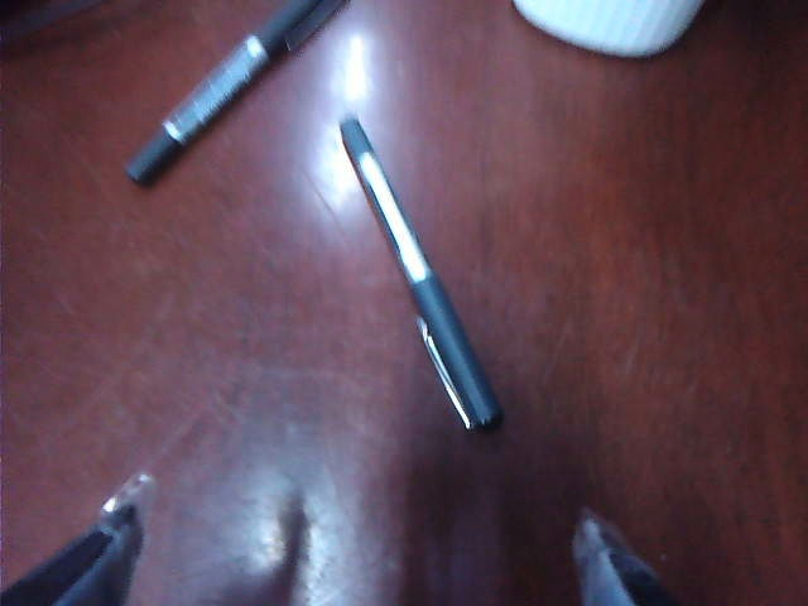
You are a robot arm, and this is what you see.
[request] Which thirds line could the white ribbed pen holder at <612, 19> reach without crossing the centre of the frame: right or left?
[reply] right
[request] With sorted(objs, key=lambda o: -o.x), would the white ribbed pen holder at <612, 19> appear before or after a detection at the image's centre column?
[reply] before
